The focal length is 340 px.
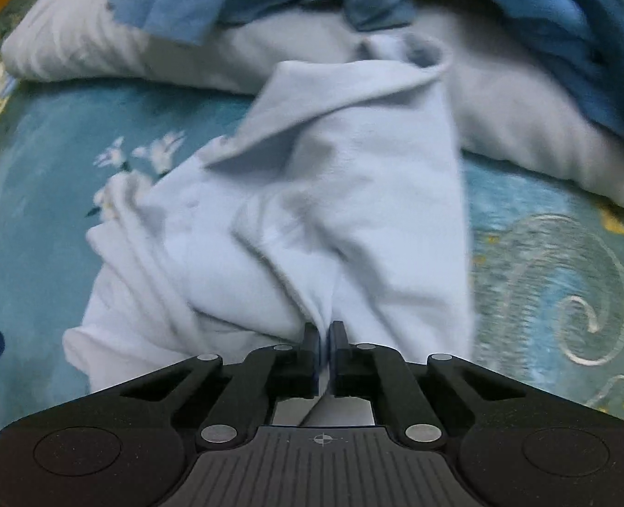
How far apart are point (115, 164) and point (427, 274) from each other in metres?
0.25

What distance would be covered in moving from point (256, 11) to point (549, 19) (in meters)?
0.19

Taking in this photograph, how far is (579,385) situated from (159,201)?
28.2cm

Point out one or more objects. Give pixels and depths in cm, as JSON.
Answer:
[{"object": "pale blue garment", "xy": [326, 195], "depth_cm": 13.3}]

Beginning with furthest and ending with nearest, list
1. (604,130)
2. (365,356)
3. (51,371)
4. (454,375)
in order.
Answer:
(51,371), (604,130), (365,356), (454,375)

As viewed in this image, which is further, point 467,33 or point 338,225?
point 467,33

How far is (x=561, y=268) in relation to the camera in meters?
0.19

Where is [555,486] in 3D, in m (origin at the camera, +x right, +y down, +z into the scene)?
(0.038, 0.037, 0.035)

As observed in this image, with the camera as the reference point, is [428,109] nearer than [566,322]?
Yes

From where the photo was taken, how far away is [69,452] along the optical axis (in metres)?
0.04

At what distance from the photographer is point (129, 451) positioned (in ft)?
0.15

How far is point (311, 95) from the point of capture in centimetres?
12.8

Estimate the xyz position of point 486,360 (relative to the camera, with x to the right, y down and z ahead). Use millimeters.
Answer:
(104, 64, 182)

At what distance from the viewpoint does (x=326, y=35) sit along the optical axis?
0.19 metres

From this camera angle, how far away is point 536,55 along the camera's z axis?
17.6 centimetres

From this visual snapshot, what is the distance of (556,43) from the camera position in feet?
0.50

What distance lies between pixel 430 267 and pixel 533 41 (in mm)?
186

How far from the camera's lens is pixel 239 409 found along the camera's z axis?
0.209ft
